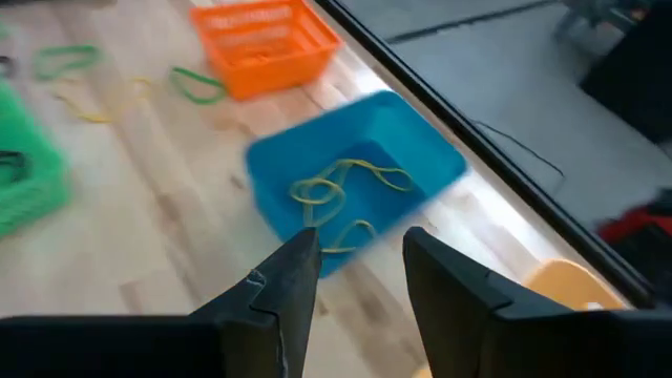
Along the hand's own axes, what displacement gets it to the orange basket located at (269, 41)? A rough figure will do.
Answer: left by 10 cm, up by 8 cm and forward by 41 cm
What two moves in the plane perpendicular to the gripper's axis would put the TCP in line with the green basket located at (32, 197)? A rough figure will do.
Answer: left by 25 cm and down by 5 cm
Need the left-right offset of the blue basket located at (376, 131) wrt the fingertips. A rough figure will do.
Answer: right by 4 cm
